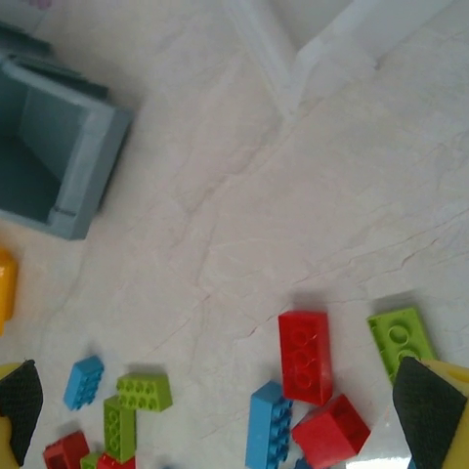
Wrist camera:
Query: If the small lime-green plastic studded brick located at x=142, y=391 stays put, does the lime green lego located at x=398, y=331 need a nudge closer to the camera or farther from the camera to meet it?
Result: Farther
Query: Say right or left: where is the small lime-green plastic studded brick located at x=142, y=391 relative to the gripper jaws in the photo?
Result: Left
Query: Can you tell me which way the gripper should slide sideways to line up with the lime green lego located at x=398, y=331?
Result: Right
